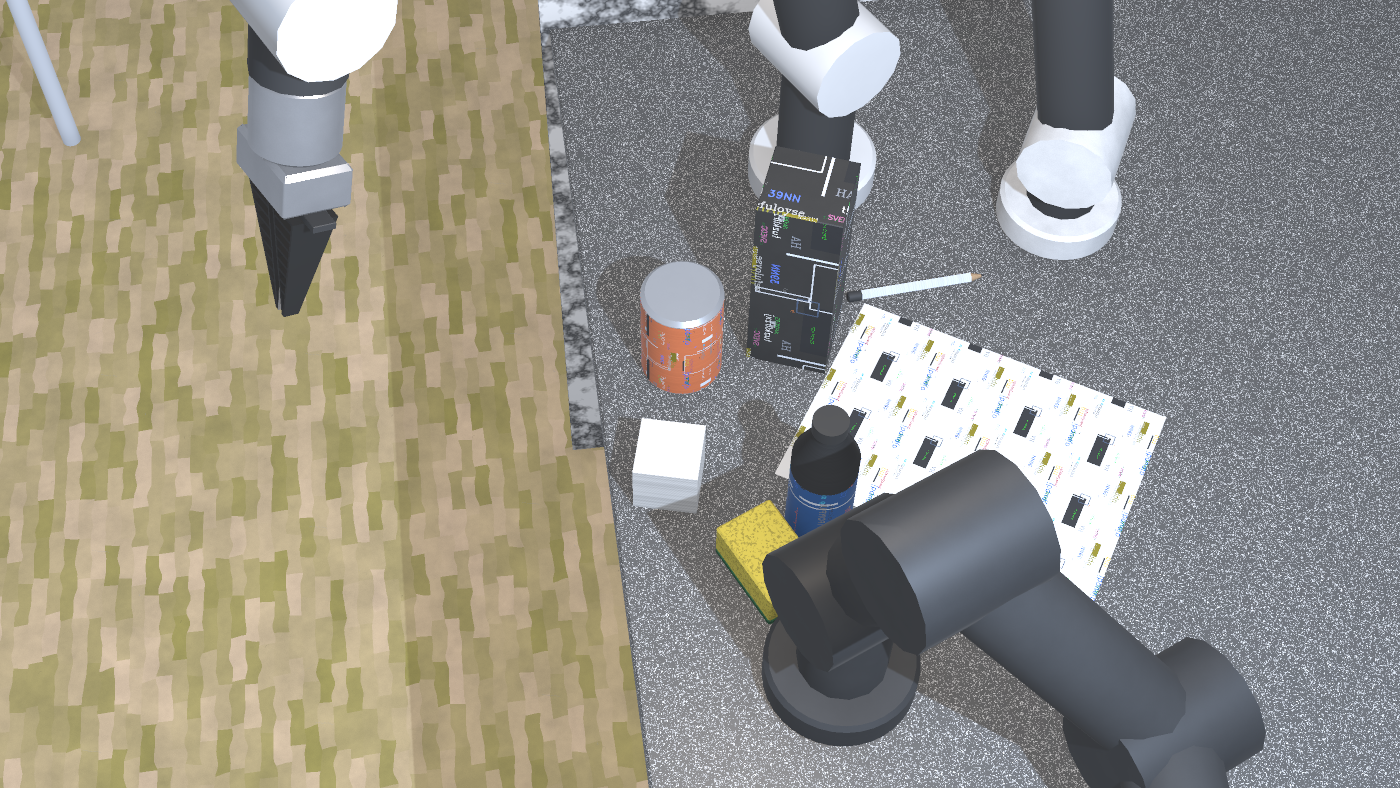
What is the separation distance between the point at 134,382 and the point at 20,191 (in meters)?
0.43

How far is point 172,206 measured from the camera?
112.67 inches

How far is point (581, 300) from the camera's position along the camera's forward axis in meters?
2.34

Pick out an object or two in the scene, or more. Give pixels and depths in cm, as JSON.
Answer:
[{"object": "can", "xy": [681, 326], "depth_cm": 159.2}]

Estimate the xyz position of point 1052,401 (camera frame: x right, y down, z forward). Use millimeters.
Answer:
(322, 7, 1684)

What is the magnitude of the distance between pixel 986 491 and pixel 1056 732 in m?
0.41

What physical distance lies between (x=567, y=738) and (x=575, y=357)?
1.629 feet

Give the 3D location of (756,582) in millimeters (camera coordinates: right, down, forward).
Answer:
(47, 157, 1531)

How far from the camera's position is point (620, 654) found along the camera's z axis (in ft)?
8.03

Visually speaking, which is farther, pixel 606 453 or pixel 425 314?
pixel 425 314

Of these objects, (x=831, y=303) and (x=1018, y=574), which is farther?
(x=831, y=303)

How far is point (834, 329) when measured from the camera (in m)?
1.70

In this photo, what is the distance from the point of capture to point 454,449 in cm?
262.2

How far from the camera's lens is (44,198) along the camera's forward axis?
2.87 m

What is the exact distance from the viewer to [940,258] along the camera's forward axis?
1.77 meters

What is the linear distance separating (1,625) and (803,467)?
55.94 inches

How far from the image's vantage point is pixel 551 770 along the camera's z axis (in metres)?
2.35

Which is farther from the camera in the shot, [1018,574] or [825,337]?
[825,337]
